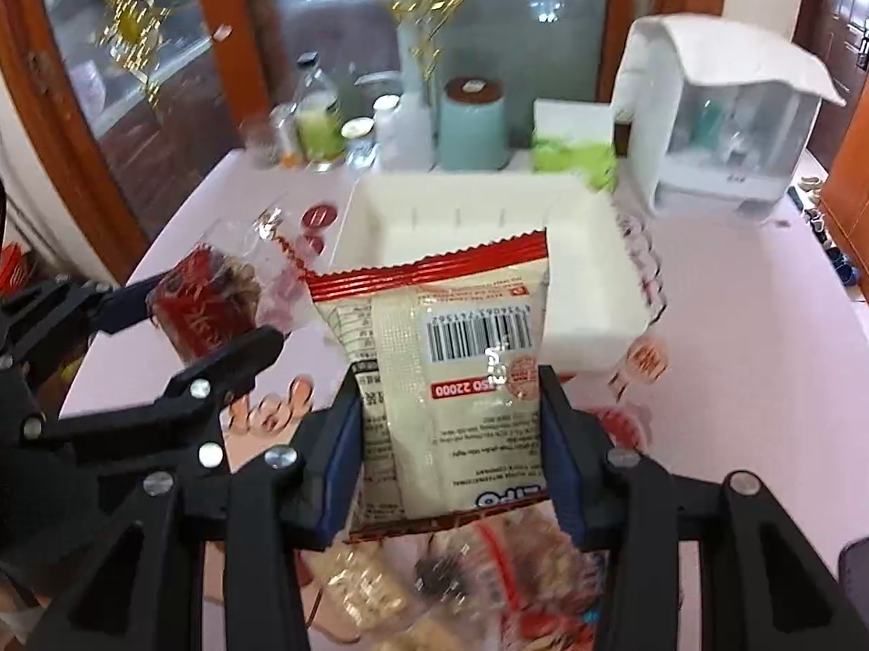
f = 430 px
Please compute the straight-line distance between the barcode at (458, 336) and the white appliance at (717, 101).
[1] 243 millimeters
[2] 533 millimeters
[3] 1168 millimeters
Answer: [2]
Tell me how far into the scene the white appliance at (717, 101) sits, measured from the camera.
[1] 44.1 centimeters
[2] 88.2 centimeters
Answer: [1]
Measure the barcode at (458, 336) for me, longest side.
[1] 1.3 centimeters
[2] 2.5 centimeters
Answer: [2]
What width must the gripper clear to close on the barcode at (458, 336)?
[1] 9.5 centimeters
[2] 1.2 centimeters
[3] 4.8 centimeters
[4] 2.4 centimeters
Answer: [2]
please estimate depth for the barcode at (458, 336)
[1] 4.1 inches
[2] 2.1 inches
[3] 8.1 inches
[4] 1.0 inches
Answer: [1]
